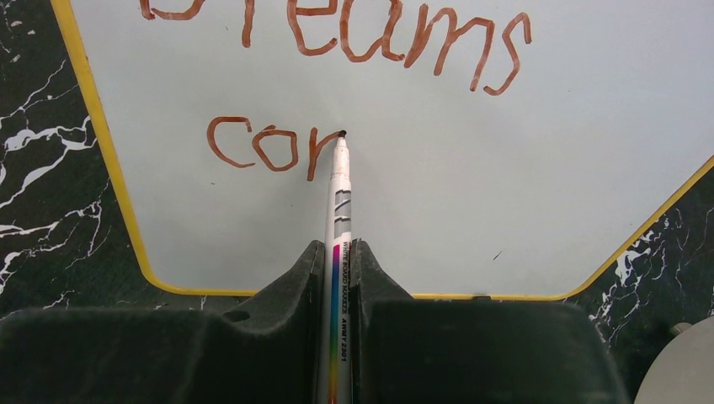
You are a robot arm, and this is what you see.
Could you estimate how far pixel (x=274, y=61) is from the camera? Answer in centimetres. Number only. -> 15.6
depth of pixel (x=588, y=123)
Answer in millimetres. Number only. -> 196
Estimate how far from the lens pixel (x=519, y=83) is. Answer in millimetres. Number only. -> 176
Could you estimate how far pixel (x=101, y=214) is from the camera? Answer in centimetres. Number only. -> 27.1
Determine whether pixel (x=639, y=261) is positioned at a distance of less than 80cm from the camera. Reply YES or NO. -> YES.
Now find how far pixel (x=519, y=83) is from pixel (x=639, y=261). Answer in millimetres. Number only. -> 330
